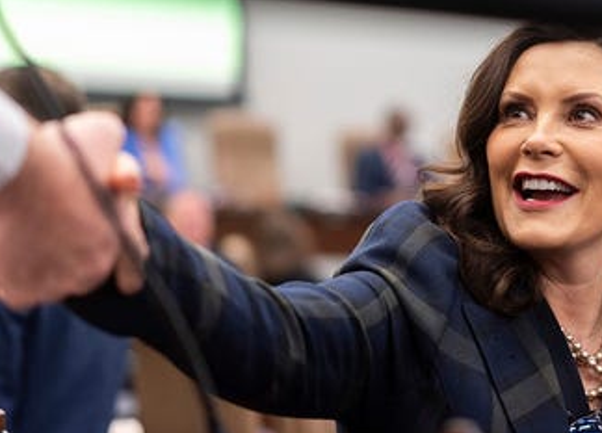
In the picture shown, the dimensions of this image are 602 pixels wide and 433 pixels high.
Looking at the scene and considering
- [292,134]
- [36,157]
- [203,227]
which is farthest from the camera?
[292,134]

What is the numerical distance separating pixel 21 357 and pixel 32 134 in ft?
5.75

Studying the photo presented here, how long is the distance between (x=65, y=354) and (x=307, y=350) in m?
1.32

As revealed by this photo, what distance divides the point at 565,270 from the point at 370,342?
0.36 m

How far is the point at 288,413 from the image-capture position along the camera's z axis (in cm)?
120

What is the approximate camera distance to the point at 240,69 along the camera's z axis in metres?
9.73

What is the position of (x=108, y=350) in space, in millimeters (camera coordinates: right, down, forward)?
(-372, 260, 2569)

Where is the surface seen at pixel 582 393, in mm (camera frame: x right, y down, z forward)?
(321, 201, 1469)

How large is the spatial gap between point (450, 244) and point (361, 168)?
290 inches

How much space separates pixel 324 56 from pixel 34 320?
8.08 m

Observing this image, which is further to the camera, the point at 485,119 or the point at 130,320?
the point at 485,119

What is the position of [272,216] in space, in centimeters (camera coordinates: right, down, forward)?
(-10, 0, 464)

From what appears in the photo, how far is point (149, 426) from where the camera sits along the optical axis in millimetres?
2279

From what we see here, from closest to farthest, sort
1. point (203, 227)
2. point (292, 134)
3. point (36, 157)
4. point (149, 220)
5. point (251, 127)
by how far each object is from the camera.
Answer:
point (36, 157)
point (149, 220)
point (203, 227)
point (251, 127)
point (292, 134)

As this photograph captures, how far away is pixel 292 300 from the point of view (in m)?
1.22

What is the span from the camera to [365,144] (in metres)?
9.32

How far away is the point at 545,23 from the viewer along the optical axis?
316 mm

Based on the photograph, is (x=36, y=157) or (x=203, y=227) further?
(x=203, y=227)

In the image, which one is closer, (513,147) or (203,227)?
(513,147)

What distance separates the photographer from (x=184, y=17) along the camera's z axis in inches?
363

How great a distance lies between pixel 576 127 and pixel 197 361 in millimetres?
1011

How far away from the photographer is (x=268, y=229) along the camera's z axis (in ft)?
15.1

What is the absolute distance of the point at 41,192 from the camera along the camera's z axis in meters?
0.71
